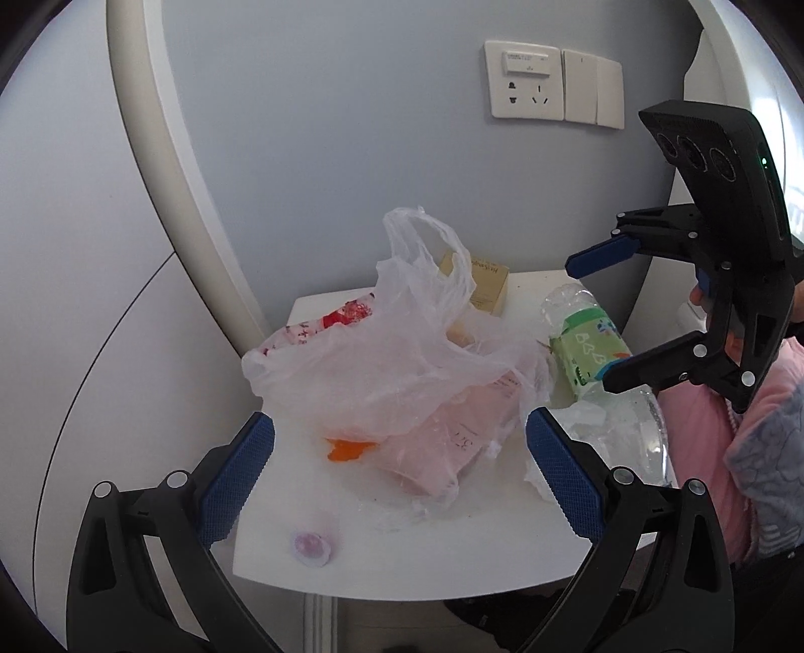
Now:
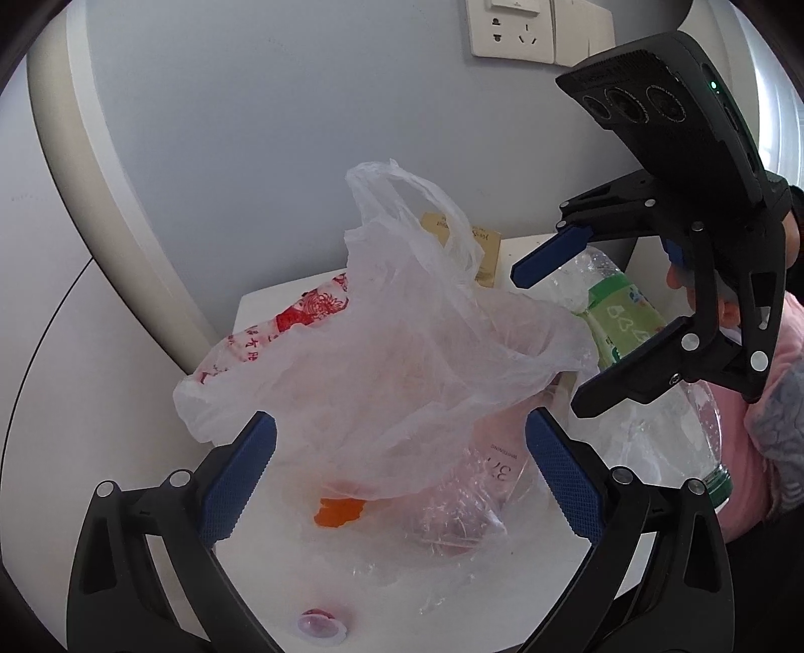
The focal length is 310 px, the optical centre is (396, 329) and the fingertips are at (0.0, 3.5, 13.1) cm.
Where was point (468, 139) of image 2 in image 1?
[484, 188]
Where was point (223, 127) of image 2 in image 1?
[288, 167]
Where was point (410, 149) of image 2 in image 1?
[434, 193]
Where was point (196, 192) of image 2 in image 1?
[266, 214]
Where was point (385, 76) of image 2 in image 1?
[416, 134]
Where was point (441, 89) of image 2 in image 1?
[463, 145]
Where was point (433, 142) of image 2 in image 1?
[454, 190]
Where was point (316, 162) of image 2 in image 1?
[360, 201]
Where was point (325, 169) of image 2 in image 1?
[367, 206]
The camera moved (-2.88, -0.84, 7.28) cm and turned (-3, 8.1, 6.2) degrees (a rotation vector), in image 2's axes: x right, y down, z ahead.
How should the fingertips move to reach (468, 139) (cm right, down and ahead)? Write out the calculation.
Same point in image 1: (484, 188)
Lens distortion: noticeable, but triangulation still works here
Without the rotation = (484, 188) rotated by (3, -8.1, -6.2) degrees = (423, 166)
Disparity in x = 423 - 468 = -45 px
Pixels from centre = 423 - 396 = 27 px
Depth = (focal length * move right - pixels from centre * move ahead) / disparity = (310 * (-2.88) - 27 * 7.28) / (-45) = (-892.8 - 196.56) / (-45) = -1089.36 / (-45) = 24.2 cm
Right of the camera ~ 6.7 cm
Down from the camera ~ -17.6 cm
From the fingertips = (right, down, depth) - fingertips = (6.7, -17.6, 24.2) - (0.0, 3.5, 13.1) = (6.7, -21.1, 11.1) cm
Is that point where the fingertips would close? no
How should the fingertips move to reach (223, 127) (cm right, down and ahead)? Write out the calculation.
Same point in image 1: (288, 167)
Lens distortion: too large to triangulate
Depth ~ 19.0 cm
Right of the camera ~ -14.7 cm
Down from the camera ~ -17.1 cm
From the fingertips = (right, down, depth) - fingertips = (-14.7, -17.1, 19.0) - (0.0, 3.5, 13.1) = (-14.7, -20.6, 5.9) cm
Is that point where the fingertips would close? no
